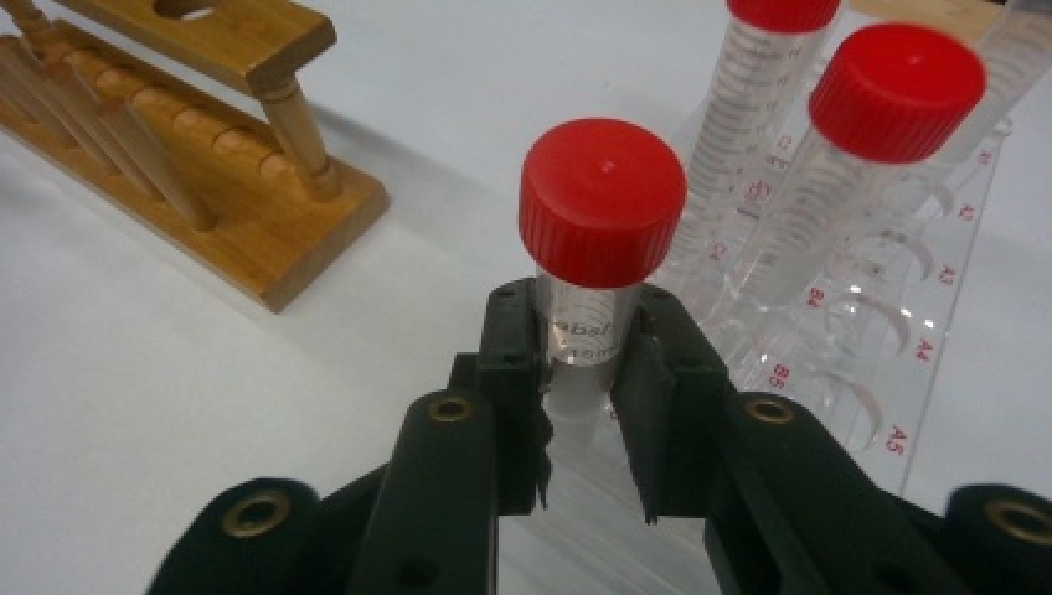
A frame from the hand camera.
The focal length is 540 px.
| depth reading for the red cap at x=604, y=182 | 2.1 inches. |
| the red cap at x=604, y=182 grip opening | 0.6 inches. |
